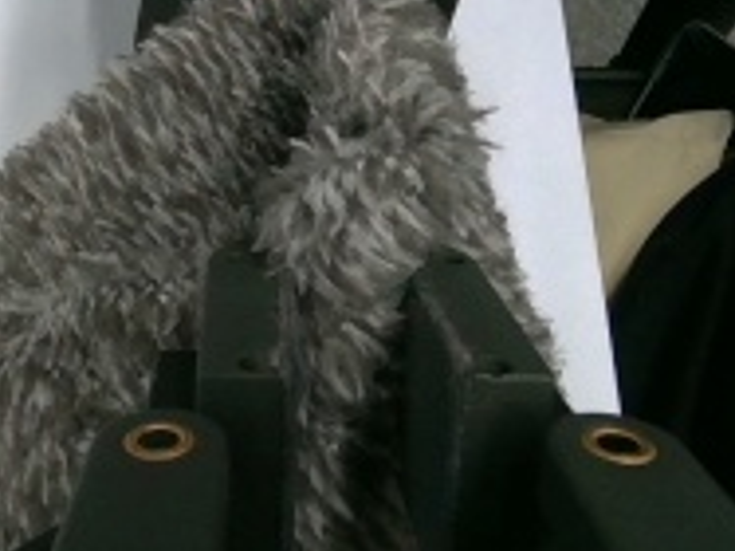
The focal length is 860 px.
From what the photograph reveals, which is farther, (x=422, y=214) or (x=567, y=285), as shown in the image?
(x=567, y=285)

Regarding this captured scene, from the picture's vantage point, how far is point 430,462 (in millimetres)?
85

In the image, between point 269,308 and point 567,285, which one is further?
point 567,285

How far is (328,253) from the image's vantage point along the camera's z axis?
3.71 inches

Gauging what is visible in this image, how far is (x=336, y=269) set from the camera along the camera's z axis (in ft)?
0.308

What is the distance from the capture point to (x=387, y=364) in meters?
0.095

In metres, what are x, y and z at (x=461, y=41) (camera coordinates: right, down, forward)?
(0.023, -0.058, 0.213)

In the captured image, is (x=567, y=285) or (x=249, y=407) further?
(x=567, y=285)

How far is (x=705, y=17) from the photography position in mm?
459

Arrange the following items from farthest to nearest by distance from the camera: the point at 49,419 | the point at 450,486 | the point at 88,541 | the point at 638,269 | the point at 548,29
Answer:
1. the point at 638,269
2. the point at 548,29
3. the point at 49,419
4. the point at 450,486
5. the point at 88,541

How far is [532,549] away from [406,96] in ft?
0.162

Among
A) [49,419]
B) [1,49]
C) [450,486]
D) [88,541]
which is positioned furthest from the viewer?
[1,49]

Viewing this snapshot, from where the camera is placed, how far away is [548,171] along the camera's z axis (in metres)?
0.209

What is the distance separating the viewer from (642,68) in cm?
48.8

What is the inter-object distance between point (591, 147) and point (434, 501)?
277mm

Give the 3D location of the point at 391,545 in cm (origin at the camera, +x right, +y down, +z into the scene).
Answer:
(0.2, 2.9, 9.5)

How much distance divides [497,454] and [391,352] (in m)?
0.020

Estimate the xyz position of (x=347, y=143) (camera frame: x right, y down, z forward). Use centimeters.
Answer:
(-0.2, -1.5, 9.6)

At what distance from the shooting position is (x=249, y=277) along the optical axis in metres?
0.095

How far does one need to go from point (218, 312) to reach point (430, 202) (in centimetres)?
2.8

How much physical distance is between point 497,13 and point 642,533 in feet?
0.573

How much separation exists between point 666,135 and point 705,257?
0.060 meters

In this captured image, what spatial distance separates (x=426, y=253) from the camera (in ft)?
0.320
